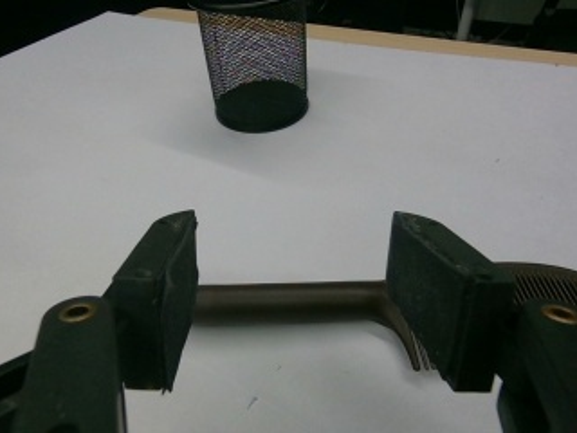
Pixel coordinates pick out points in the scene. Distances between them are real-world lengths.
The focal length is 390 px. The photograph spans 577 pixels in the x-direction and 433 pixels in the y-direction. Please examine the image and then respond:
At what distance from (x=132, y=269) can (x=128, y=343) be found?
1.4cm

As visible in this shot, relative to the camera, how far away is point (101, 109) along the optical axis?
1.209ft

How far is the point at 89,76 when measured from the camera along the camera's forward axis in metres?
0.42

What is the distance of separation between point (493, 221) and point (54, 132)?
1.170 feet

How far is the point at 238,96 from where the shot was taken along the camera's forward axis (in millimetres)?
302

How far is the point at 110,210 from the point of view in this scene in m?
0.26

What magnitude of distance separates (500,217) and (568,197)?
0.05 m

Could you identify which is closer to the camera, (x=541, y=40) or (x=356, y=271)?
(x=356, y=271)

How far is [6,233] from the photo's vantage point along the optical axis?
0.819 feet

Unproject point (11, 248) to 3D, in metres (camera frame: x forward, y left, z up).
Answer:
(0.240, 0.180, -0.021)

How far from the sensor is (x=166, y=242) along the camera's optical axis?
81 millimetres

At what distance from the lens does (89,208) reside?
26.5 cm

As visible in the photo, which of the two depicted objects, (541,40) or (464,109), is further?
(541,40)

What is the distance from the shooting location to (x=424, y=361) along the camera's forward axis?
17.5cm

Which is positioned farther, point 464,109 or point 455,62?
point 455,62

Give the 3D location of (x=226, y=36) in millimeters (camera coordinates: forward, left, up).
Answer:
(270, 44, 125)

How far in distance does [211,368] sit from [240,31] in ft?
0.71
